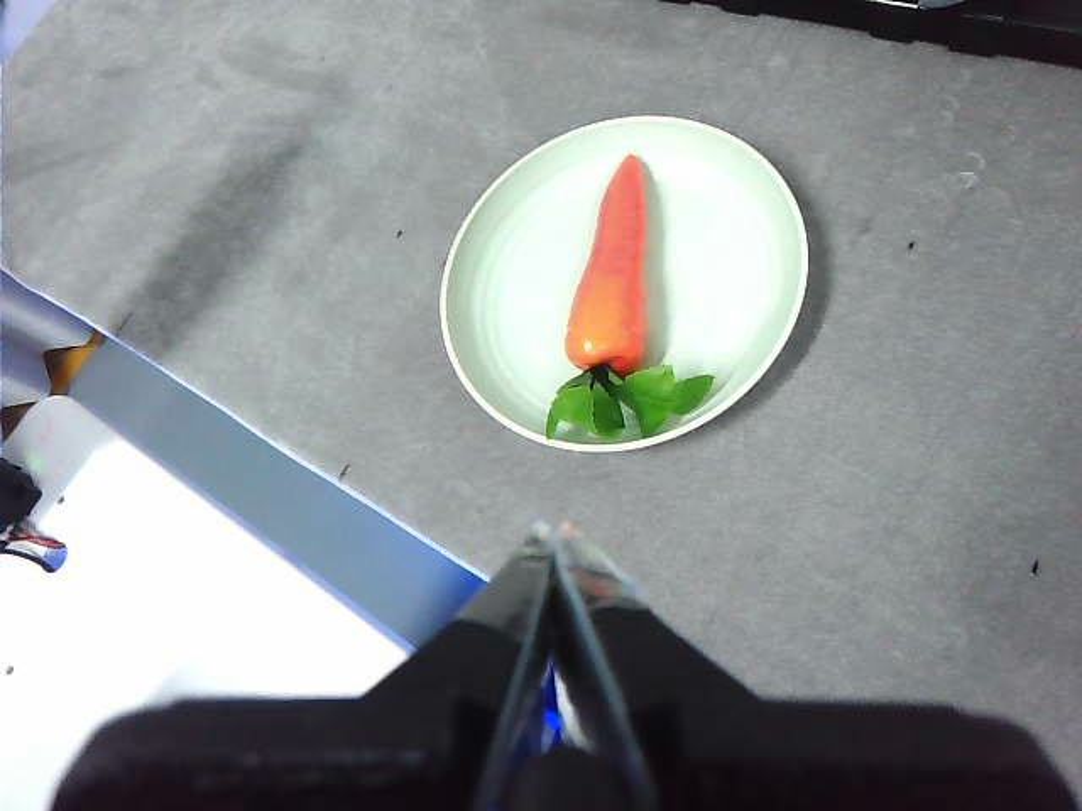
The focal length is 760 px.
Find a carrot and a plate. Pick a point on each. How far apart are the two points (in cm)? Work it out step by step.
Carrot: at (606, 325), depth ≈ 38.3 cm
Plate: at (727, 244), depth ≈ 41.9 cm
Offset across the image ≈ 8.4 cm
Depth offset = 41.9 - 38.3 = 3.6 cm
Straight-line distance = sqrt(offset across the image^2 + depth offset^2) = sqrt(8.4^2 + 3.6^2) = 9.1 cm
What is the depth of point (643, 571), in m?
0.377
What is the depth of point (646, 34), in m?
0.495
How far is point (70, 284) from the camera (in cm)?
56.9
